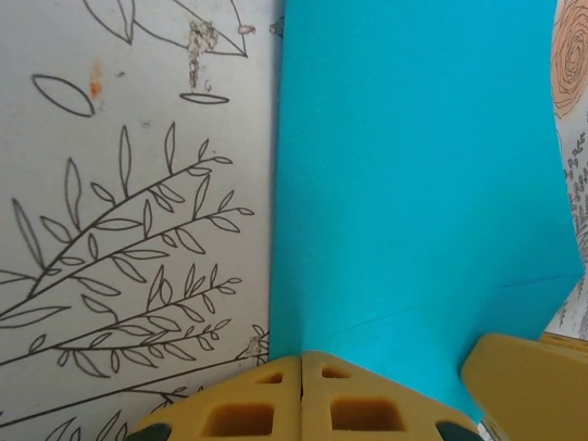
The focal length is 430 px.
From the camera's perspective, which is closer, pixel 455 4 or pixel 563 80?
pixel 455 4

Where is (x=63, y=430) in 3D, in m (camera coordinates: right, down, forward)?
(-0.035, 0.032, 0.065)

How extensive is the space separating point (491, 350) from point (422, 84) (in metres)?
0.078

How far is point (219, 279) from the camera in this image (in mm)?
75

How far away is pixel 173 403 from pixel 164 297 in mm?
22

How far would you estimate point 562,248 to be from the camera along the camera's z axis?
6.48 inches

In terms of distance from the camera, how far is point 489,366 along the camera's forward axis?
0.119 meters

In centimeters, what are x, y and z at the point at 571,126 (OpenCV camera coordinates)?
(10.0, -3.4, 15.3)

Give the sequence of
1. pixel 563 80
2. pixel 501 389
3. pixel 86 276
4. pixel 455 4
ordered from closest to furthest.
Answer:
pixel 86 276 < pixel 455 4 < pixel 501 389 < pixel 563 80

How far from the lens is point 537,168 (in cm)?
13.4

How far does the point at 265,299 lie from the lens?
0.273ft

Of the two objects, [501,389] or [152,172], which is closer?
[152,172]

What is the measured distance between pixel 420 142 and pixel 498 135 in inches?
1.35

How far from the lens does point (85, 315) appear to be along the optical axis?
0.062 metres

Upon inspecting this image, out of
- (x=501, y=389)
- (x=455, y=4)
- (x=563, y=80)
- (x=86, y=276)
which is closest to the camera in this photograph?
(x=86, y=276)

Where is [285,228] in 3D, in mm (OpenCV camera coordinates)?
(-2, 2, 80)

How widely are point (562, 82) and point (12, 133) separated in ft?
0.505

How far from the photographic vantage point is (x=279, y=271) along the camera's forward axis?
0.082 m

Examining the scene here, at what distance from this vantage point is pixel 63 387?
0.206 ft

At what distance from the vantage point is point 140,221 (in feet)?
0.207

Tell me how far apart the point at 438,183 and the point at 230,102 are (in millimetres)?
59

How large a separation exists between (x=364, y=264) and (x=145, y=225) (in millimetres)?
51

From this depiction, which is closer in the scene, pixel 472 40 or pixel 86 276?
pixel 86 276
